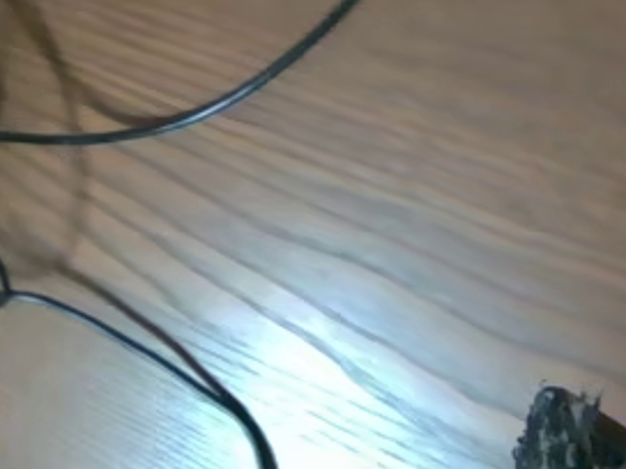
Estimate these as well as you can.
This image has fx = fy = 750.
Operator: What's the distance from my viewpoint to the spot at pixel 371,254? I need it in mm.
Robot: 293mm
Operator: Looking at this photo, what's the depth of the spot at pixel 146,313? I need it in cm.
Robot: 33.4cm
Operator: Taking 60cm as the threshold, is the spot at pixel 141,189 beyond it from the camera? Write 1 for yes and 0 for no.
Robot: 0
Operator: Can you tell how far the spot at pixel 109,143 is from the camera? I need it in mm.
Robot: 327mm
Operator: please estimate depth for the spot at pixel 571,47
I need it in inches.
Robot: 10.2in
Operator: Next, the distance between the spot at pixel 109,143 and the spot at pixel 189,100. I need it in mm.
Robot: 46mm
